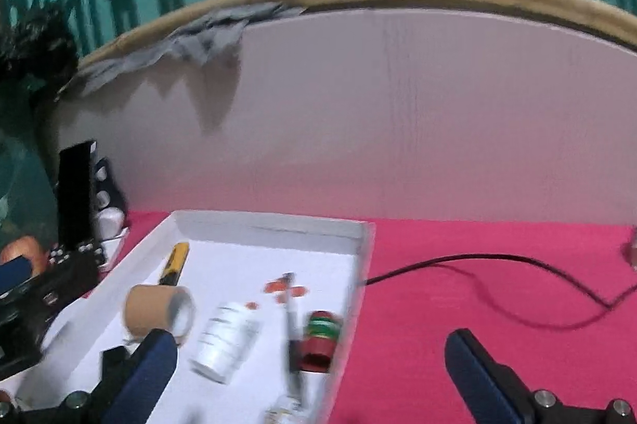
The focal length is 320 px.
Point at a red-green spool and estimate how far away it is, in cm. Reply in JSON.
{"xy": [322, 335], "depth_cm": 22.4}
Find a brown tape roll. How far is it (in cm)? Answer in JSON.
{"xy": [158, 315], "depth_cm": 23.8}
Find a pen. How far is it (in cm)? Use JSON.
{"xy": [291, 333], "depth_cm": 25.8}
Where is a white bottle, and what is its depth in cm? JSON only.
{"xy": [228, 341], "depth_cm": 22.5}
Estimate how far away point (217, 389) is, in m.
0.22
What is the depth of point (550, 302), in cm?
24.2
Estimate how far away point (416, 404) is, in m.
0.20
